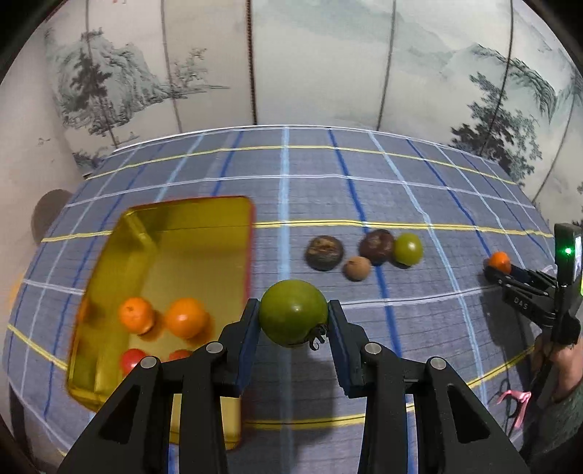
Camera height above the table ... 197 millimetres
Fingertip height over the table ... 73 millimetres
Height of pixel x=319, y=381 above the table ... 0 millimetres
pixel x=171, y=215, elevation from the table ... 29 millimetres
